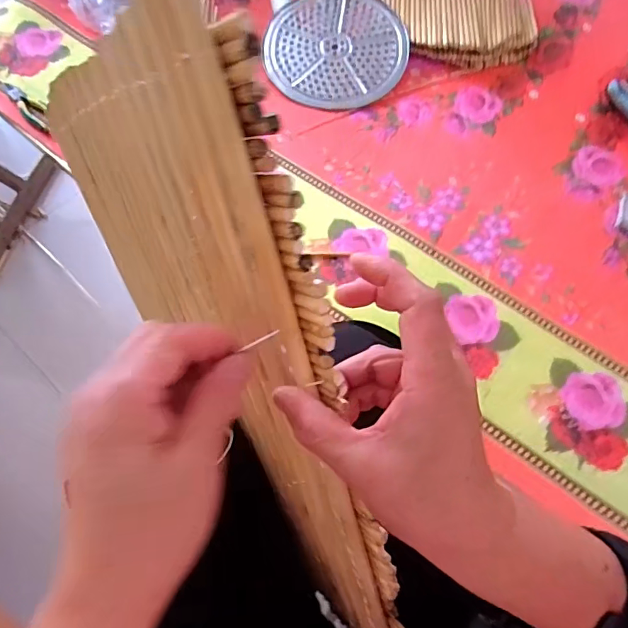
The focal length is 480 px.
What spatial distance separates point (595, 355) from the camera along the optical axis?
815 mm

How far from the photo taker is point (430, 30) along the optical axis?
111.2 cm

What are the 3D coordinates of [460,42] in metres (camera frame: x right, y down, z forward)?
(0.323, -0.599, 1.078)

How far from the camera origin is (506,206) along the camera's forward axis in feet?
3.102

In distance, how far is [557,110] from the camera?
1.052m

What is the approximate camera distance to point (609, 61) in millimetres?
1115

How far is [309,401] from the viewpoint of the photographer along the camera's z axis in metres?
0.230

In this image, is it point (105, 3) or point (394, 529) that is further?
point (105, 3)

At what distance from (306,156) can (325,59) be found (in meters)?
0.262

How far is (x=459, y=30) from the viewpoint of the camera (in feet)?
3.600

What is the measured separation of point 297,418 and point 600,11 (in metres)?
1.413

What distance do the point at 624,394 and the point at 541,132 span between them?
56.5cm

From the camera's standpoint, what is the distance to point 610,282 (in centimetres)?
87.4

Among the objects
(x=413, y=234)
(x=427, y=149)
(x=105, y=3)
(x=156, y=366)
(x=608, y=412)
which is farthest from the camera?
(x=105, y=3)

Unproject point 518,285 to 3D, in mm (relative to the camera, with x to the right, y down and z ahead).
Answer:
(367, -51, 875)

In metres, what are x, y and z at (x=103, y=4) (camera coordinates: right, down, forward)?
(-0.485, -0.713, 1.113)

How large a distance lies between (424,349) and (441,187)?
2.710 ft

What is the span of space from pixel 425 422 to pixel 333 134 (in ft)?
3.017

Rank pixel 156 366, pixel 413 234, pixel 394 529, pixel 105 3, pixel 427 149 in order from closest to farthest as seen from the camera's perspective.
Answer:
1. pixel 156 366
2. pixel 394 529
3. pixel 413 234
4. pixel 427 149
5. pixel 105 3

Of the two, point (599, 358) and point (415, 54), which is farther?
point (415, 54)

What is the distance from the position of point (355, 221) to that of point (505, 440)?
467mm

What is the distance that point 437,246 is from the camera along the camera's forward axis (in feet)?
2.975

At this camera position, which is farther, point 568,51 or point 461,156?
point 568,51
